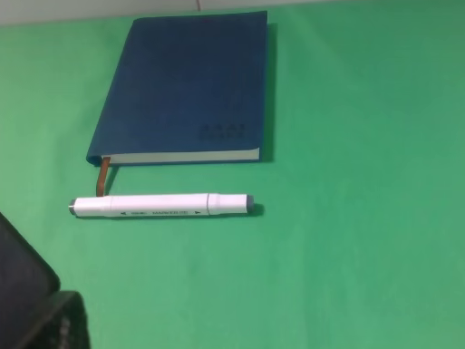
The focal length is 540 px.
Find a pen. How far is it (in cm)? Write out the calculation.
Pixel: (160, 204)
Edge pixels: (69, 207), (252, 203)
Size in pixels = sqrt((252 - 69)**2 + (207 - 203)**2) = 183 px
Real size ~ 15.3 cm
Depth = focal length * real size / size in pixels = 540 * 15.3 / 183 = 45.1 cm
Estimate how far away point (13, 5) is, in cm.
66.5
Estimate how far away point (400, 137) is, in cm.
50.2
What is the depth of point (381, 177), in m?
0.47
